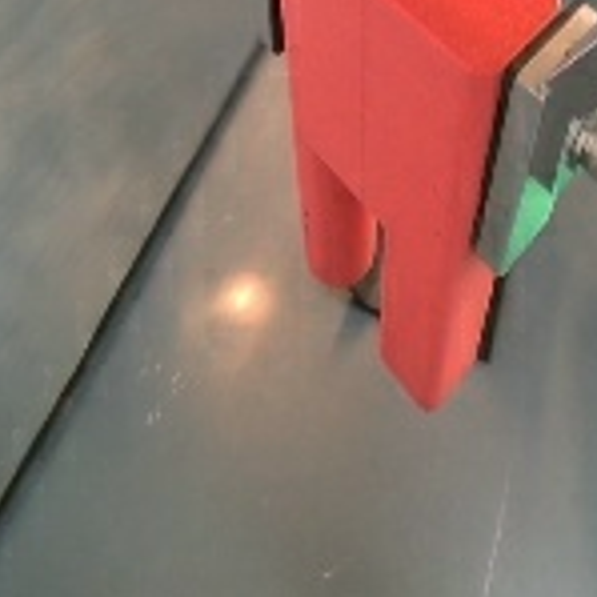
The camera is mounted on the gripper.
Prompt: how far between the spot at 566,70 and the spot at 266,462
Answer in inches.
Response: 11.1

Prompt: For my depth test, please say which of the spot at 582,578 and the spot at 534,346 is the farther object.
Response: spot at 534,346

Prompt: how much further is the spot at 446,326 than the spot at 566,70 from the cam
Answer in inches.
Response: 2.3

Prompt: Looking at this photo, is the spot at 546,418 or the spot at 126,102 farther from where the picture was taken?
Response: spot at 126,102

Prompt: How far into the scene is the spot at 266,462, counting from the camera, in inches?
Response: 13.9

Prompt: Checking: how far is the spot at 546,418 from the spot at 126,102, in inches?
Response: 12.0

